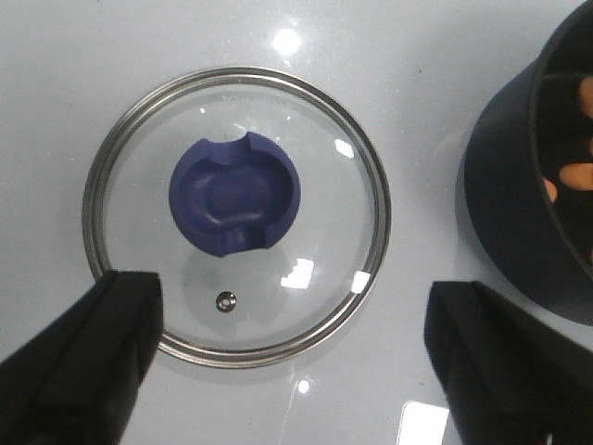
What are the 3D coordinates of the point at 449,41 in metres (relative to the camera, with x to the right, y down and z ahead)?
(0.099, -0.104, 0.297)

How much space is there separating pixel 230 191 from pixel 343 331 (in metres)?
0.105

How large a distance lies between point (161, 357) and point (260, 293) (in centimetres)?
6.4

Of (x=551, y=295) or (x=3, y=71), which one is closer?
(x=551, y=295)

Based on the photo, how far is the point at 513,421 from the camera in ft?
0.234

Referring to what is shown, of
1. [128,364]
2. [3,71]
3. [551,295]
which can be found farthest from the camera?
[3,71]

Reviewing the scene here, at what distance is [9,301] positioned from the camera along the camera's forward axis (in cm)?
25.3

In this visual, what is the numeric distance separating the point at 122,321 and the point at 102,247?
18.7 cm

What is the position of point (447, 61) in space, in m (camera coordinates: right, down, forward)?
(0.096, -0.090, 0.294)

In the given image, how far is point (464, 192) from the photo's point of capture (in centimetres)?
27.8

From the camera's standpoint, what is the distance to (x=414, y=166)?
280mm

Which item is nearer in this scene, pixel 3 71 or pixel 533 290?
pixel 533 290

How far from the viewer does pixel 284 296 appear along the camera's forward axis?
26.2 cm

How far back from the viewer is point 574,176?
279 millimetres

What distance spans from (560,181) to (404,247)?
0.107 metres

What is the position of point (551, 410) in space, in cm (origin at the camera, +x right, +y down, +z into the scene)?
(4.0, 3.2, 7.1)

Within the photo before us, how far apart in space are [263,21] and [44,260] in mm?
195

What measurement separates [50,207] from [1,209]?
27mm

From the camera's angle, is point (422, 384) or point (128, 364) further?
point (422, 384)

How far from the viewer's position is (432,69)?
0.292 m

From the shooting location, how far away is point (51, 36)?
28.4cm

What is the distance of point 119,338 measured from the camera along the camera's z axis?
0.082 meters

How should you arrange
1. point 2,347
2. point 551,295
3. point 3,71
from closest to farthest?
point 551,295, point 2,347, point 3,71
